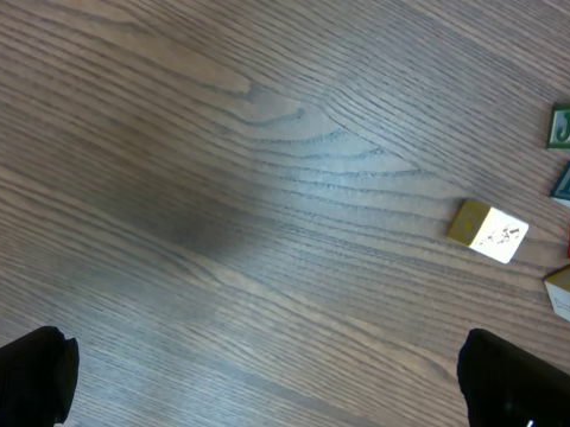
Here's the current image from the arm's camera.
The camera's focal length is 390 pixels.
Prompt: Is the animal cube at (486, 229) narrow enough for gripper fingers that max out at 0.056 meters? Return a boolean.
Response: true

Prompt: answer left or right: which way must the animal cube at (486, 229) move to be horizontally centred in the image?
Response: left

